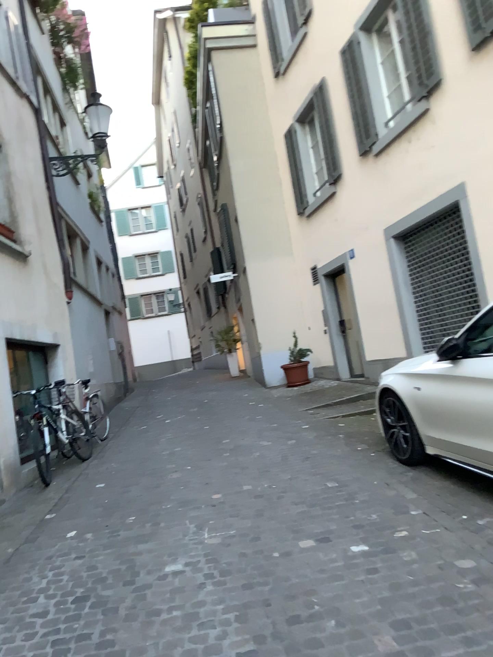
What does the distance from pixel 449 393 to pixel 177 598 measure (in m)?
2.13

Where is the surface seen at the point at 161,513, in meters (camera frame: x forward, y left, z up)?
(4.19, 0.64, -1.48)

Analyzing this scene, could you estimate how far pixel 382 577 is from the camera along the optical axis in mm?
2756

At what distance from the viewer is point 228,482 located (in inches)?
188

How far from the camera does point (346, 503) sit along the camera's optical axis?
12.7 ft

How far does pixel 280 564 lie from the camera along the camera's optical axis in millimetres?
3047

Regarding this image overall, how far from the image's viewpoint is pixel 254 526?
3678 mm

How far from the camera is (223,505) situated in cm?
419

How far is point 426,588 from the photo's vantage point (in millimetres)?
2607

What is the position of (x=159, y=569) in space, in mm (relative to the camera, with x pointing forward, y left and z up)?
(3193, 506, -1459)

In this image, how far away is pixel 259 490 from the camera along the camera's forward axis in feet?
14.6

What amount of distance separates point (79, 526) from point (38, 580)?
33.2 inches

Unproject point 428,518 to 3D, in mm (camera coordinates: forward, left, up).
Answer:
(3400, -1147, -1233)

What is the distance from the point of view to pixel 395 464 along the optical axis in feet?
15.0
